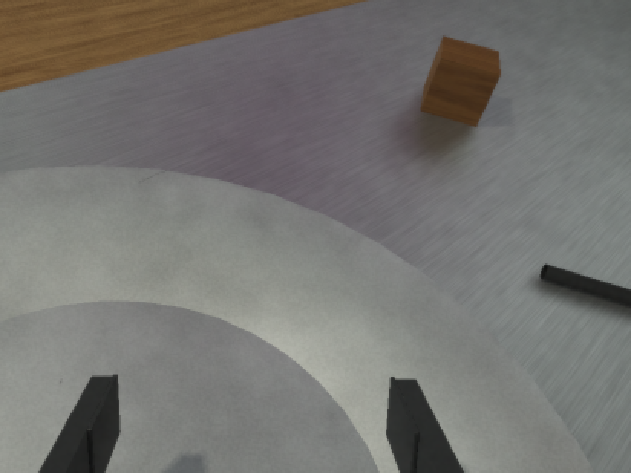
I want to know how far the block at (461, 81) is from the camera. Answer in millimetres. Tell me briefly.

From where the picture was taken, the block at (461, 81) is about 335 mm away.

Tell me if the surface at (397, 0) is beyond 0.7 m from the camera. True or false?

false

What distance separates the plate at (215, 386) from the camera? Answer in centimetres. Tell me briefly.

The range from the camera to the plate at (215, 386) is 18.1 cm.

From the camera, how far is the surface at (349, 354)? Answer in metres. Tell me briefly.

The camera sees the surface at (349, 354) at a depth of 0.197 m.

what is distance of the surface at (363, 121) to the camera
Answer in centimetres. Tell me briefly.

Along the camera's viewing axis, the surface at (363, 121) is 32.7 cm out.

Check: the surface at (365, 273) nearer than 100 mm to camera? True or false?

false

